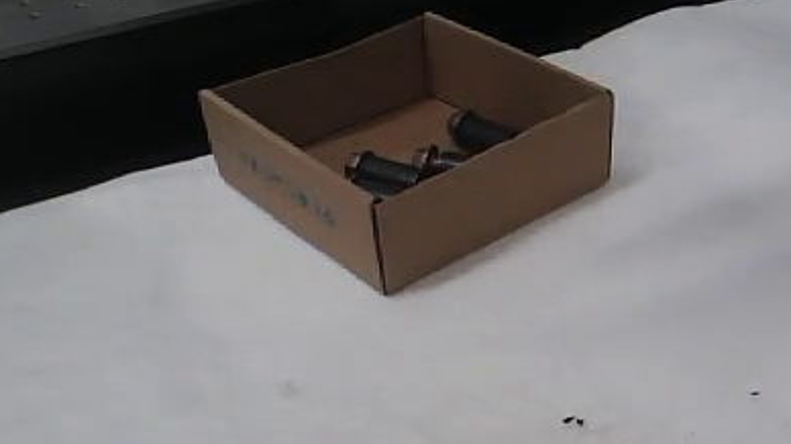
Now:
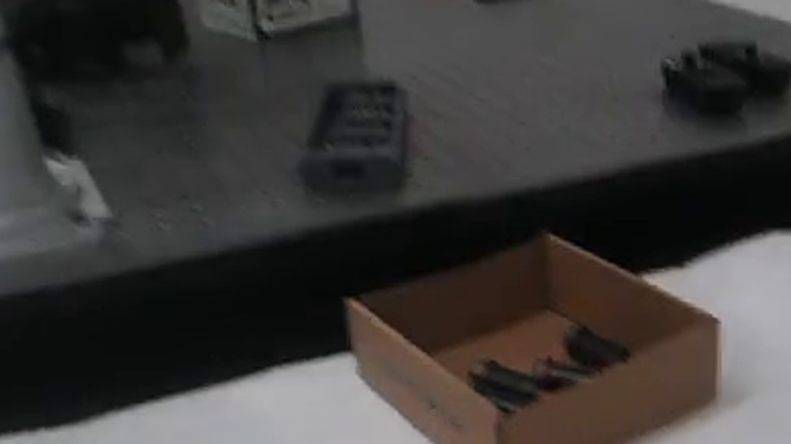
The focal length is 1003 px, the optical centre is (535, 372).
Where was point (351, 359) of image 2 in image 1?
[217, 161]
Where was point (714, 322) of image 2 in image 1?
[607, 96]
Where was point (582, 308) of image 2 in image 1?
[467, 92]
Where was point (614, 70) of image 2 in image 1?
out of view
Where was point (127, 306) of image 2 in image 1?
out of view
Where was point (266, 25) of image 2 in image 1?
out of view
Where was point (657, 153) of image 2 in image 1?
out of view
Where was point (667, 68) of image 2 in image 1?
out of view
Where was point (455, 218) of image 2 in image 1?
[323, 0]
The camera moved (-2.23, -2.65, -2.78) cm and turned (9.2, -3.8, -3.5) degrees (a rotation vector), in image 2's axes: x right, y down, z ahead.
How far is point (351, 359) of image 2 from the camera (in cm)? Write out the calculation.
Same point in image 1: (217, 161)
Lens distortion: small
With the camera's turn undone = (217, 161) rotated by (-9.2, 3.8, 3.5) degrees = (303, 311)
Disparity in x = 303 - 351 = -48 px
Pixels from centre = 303 - 535 = -232 px
Depth = (focal length * move right - pixels from centre * move ahead) / disparity = (1003 * (-2.23) - (-232) * (-2.78)) / (-48) = (-2236.69 - 644.96) / (-48) = -2881.65 / (-48) = 60.0 cm
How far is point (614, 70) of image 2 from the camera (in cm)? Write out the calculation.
Same point in image 1: out of view, so can't triangulate
Depth by eye: about 93.7 cm
